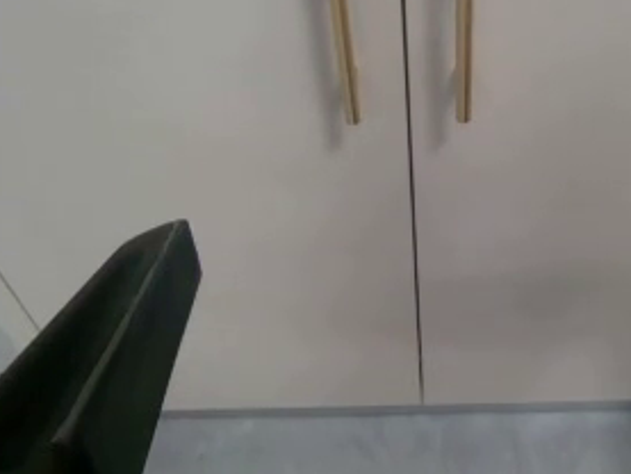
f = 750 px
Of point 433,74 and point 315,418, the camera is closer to point 433,74.
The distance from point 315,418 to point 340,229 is 0.43 m.
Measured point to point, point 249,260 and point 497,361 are 0.29 m apart.
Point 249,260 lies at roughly 0.68 m from the camera.
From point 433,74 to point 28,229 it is 0.38 m.
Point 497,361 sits 0.78 m from the camera.
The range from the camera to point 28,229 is 0.67 m.
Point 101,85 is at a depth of 0.55 m.
